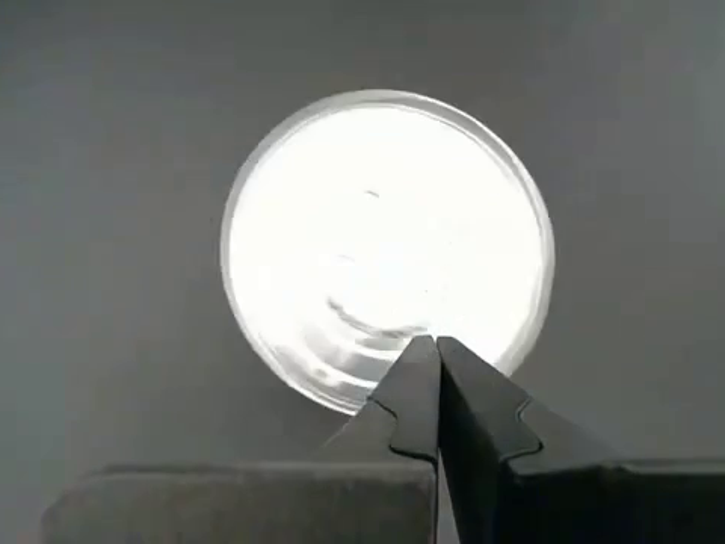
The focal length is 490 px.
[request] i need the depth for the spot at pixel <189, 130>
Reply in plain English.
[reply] Seen from the camera, the spot at pixel <189, 130> lies at a depth of 16.0 cm.
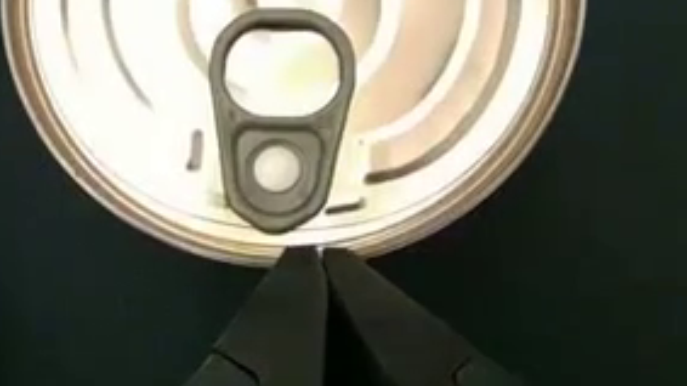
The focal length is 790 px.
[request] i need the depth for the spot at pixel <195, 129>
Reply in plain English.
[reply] Seen from the camera, the spot at pixel <195, 129> lies at a depth of 11.8 cm.
